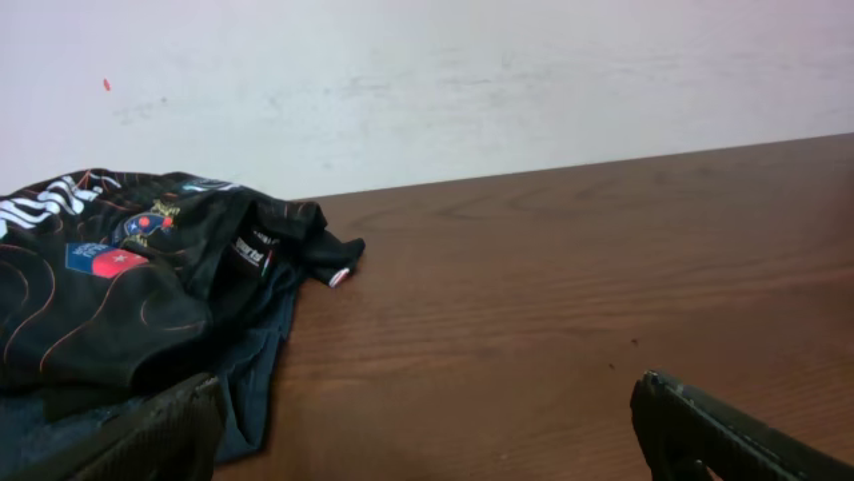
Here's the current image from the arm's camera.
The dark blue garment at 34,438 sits 24.2 cm from the gripper's fingertips.
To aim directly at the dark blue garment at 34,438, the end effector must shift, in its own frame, down.
